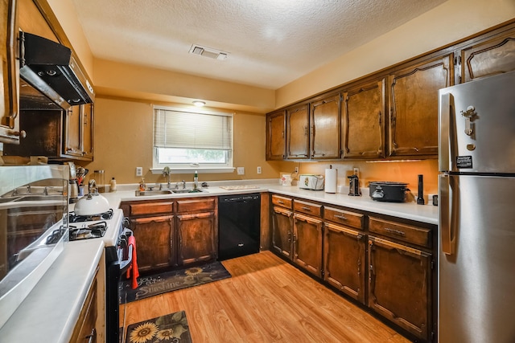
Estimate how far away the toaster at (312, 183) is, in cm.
305.1
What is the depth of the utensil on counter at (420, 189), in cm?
208.8
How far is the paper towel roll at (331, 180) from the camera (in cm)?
277.5
